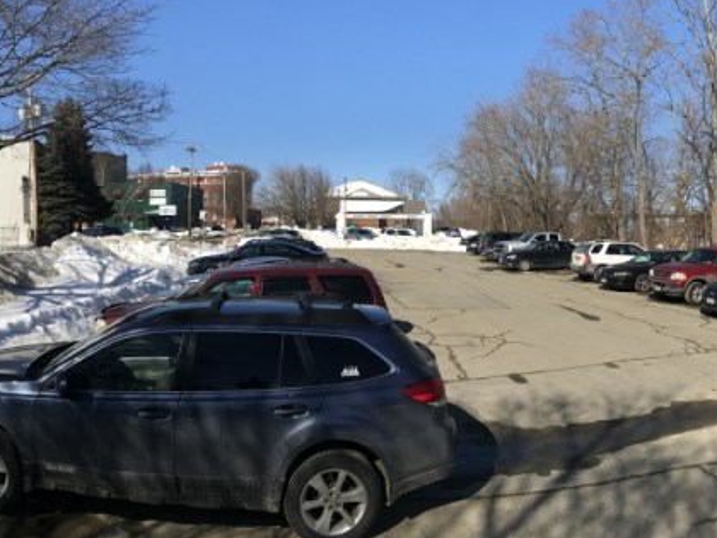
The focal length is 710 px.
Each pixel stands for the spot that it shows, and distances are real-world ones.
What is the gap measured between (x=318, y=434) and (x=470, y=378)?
18.8 ft

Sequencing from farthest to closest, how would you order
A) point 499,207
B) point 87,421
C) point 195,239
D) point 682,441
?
point 499,207 > point 195,239 > point 682,441 > point 87,421

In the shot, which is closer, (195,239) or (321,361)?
(321,361)

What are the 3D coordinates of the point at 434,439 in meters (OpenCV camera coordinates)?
(0.49, 1.15, 4.92)

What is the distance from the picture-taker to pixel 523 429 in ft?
24.9

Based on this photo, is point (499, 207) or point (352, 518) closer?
point (352, 518)

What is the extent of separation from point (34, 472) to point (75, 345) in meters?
1.01

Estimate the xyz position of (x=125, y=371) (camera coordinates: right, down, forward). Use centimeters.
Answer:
(-163, 72, 479)

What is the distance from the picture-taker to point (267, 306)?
5.50 metres

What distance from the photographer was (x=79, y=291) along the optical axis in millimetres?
18275

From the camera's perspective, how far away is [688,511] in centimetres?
553

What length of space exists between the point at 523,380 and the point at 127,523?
21.1 feet

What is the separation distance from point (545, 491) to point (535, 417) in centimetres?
224

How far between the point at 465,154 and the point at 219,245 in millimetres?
26944

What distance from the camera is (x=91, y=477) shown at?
4.69 m

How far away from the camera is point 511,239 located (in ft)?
154

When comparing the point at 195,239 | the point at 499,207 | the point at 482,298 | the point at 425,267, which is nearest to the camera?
the point at 482,298

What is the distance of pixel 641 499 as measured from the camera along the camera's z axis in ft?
18.8

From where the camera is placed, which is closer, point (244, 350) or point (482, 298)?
point (244, 350)

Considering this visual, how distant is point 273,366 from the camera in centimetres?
478

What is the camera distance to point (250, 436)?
15.1 feet

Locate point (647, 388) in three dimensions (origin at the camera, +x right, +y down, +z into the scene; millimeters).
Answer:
(3615, 1521, 9751)

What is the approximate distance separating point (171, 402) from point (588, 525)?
9.84 ft
